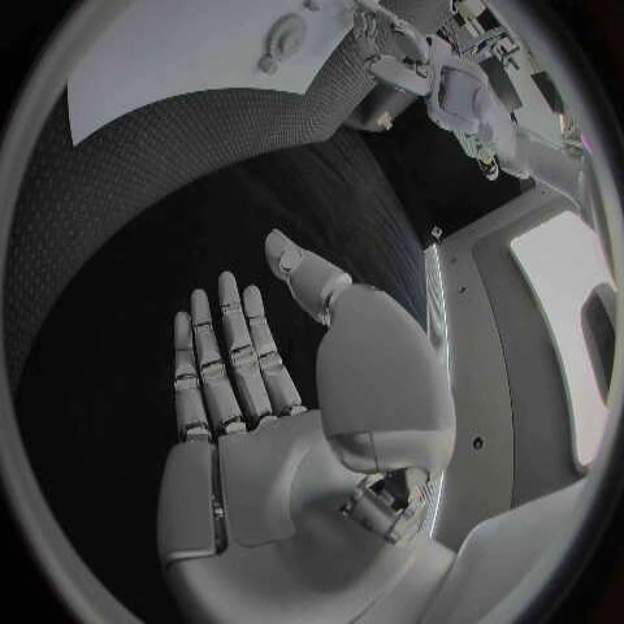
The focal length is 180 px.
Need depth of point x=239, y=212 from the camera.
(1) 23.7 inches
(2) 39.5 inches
1

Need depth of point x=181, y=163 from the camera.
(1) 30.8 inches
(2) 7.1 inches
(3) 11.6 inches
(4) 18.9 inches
2

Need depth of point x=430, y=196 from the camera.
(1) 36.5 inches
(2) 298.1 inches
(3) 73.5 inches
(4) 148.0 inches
3

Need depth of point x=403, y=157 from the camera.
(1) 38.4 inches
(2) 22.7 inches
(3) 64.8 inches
3

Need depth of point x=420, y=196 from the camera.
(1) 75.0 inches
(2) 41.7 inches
1

